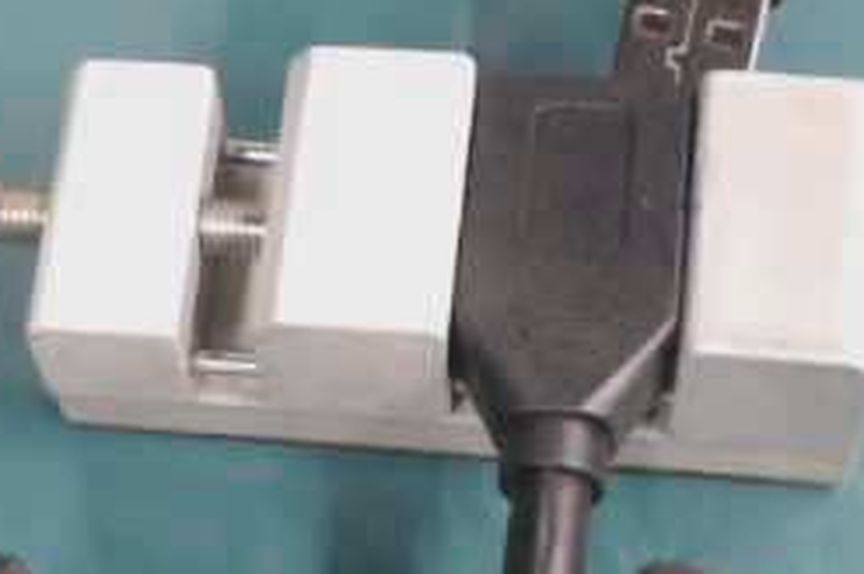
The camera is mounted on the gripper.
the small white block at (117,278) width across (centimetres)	1.2
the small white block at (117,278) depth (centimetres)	17.3
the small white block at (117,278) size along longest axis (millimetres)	27
